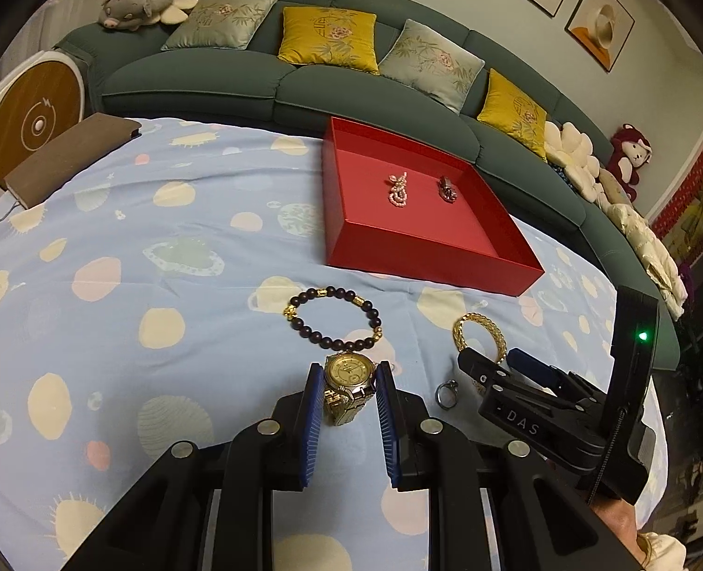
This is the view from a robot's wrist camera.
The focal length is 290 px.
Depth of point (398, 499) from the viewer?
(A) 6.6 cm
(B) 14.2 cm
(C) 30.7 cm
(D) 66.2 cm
B

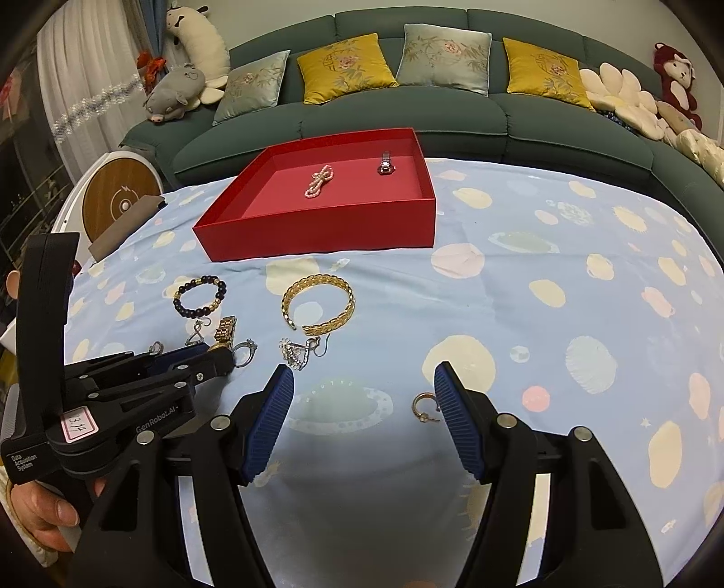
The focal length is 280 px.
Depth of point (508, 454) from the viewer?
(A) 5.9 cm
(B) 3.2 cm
A

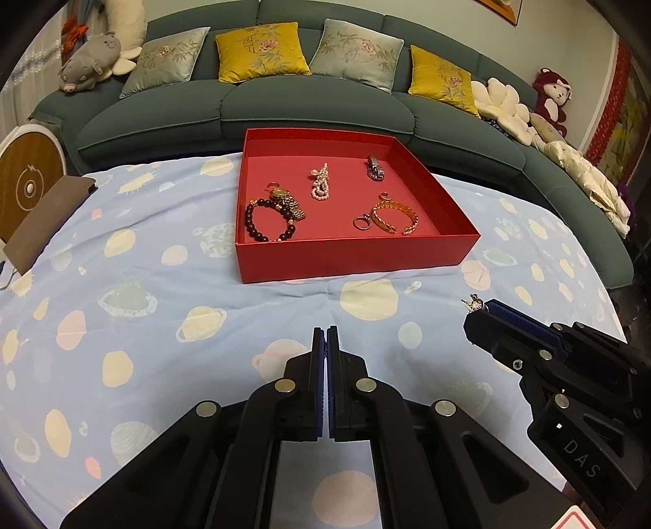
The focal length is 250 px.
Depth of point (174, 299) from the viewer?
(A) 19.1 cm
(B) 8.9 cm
A

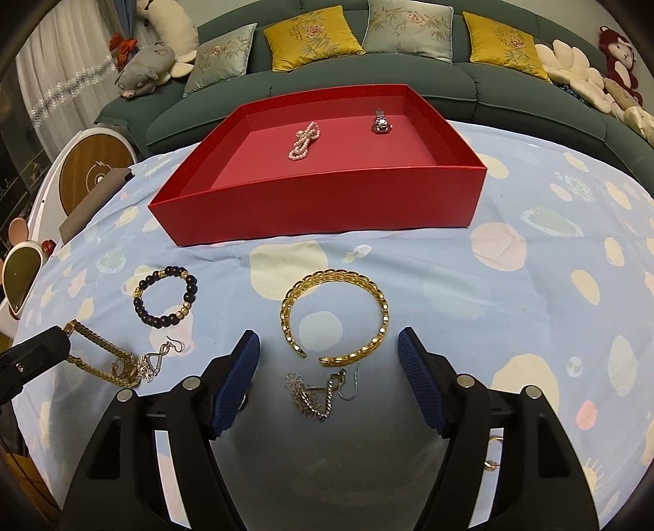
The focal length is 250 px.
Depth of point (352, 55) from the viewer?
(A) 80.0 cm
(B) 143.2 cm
A

